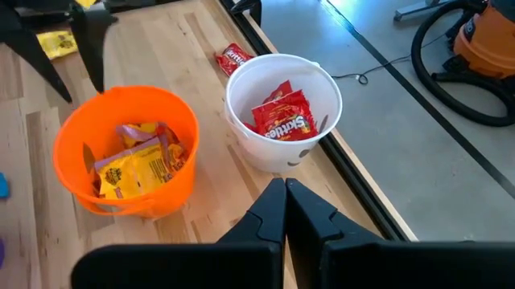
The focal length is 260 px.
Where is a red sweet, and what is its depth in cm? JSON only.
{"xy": [283, 116], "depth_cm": 34.9}
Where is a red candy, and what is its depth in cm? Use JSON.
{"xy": [233, 57], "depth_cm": 49.9}
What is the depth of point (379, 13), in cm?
219.8
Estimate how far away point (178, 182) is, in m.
0.28
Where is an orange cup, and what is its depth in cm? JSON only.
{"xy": [129, 104], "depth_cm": 32.5}
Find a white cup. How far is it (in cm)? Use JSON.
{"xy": [272, 155], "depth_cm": 32.8}
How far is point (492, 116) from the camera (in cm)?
164.3
